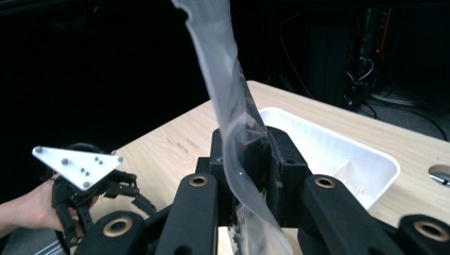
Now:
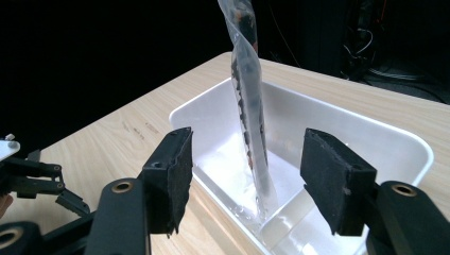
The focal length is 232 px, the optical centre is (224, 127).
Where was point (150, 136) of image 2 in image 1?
[192, 150]
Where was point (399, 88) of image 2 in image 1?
[398, 113]
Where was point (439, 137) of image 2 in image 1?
[416, 159]
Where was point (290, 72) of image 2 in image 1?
[303, 102]
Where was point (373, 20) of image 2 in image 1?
[373, 50]
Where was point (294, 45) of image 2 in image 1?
[301, 70]
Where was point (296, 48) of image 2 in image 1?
[303, 73]
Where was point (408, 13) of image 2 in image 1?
[405, 45]
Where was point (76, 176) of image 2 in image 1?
[136, 180]
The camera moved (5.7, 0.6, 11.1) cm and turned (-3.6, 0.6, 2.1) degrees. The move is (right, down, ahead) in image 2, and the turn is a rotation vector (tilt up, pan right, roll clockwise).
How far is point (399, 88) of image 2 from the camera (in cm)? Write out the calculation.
Same point in image 1: (398, 113)
Lens distortion: small
With the camera's turn undone = (398, 113) rotated by (3.6, -0.6, -2.1) degrees = (394, 92)
Disparity in x = 394 - 399 = -5 px, too small to triangulate
Depth ≈ 141.3 cm
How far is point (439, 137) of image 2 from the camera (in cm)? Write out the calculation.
Same point in image 1: (416, 159)
Lens distortion: small
With the camera's turn undone = (416, 159) rotated by (3.6, -0.6, -2.1) degrees = (412, 137)
Disparity in x = 412 - 439 = -27 px
Pixels from centre = 412 - 224 = 188 px
Depth = (focal length * move right - pixels from centre * move ahead) / disparity = (232 * 5.7 - 188 * 11.1) / (-27) = (1322.4 - 2086.8) / (-27) = -764.4 / (-27) = 28.3 cm
